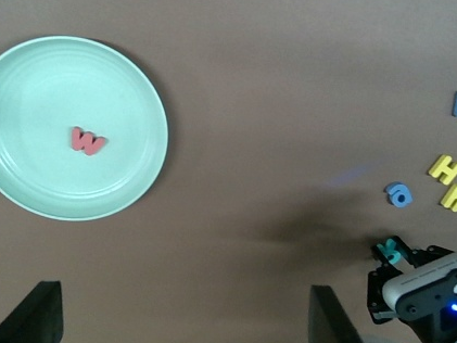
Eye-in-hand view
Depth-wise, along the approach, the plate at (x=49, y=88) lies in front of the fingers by 28cm.
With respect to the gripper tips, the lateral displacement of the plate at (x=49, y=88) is 16cm left.
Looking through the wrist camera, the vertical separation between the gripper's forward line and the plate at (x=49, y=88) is 10cm up.
